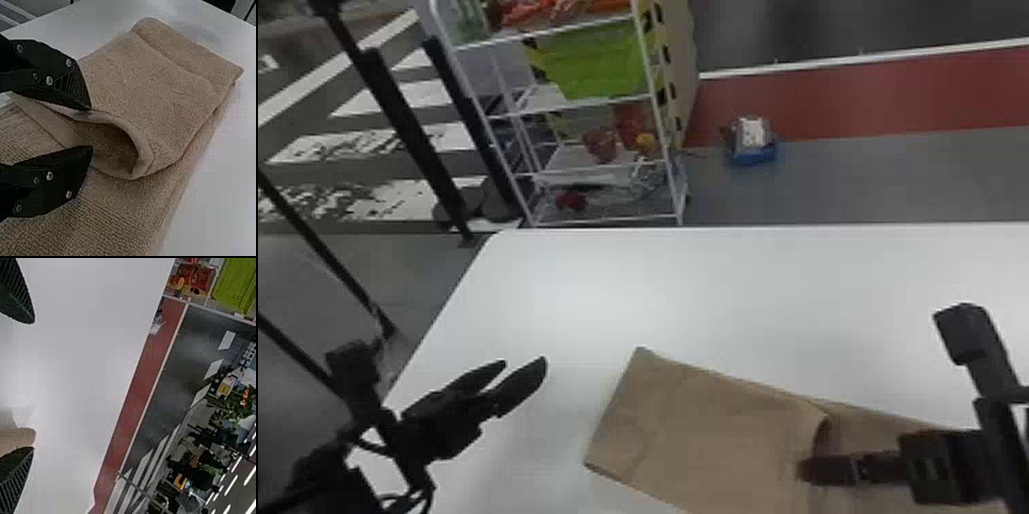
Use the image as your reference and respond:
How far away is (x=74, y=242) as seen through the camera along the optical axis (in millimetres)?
157

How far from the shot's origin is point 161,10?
1.619 ft

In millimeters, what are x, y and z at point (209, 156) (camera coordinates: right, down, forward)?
(89, 31, 241)

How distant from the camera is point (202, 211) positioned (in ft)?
0.642

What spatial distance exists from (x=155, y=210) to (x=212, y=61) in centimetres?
25.3

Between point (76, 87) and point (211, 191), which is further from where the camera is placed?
point (211, 191)

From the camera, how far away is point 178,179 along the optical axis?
204mm

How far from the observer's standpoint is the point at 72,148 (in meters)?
0.192

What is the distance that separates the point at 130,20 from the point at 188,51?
0.443ft

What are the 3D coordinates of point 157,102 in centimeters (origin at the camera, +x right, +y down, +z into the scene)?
(3.4, -2.8, 26.0)

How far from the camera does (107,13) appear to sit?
0.415 meters

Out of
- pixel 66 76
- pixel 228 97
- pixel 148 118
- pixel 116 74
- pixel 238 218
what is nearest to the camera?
pixel 66 76

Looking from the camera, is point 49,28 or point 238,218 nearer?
point 238,218

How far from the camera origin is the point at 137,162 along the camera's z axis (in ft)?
0.639

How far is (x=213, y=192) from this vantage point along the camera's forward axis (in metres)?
0.212

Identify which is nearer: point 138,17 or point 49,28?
point 49,28

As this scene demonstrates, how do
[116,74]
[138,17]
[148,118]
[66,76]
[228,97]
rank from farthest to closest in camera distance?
[138,17] → [228,97] → [116,74] → [148,118] → [66,76]

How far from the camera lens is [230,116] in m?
0.297

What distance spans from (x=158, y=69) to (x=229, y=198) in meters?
0.182

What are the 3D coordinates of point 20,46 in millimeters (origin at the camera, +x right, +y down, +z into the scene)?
(-55, -43, 133)

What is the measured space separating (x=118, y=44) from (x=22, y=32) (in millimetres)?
119

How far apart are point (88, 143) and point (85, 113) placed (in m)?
0.026

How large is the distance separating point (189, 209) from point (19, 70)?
161mm
